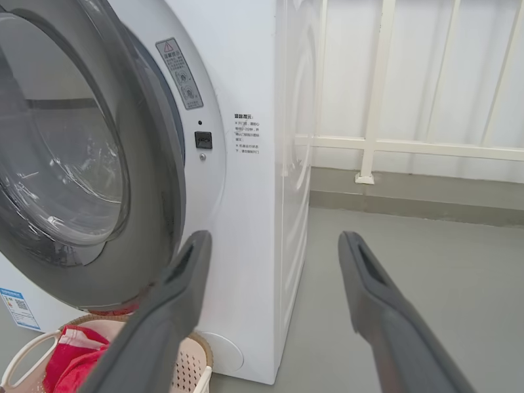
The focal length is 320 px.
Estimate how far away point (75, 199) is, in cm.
52.3
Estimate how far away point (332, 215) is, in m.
1.12
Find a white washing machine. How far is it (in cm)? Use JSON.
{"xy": [65, 153], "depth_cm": 50.7}
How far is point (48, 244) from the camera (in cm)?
49.0
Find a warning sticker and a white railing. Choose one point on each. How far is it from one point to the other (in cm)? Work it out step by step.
Warning sticker: at (167, 46), depth ≈ 37.0 cm
White railing: at (368, 144), depth ≈ 115.7 cm
Difference across the image ≈ 49.1 cm
Depth difference = 115.7 − 37.0 = 78.7 cm
Straight-line distance = √(difference across the image² + depth difference²) = √(49.1² + 78.7²) = 92.8 cm
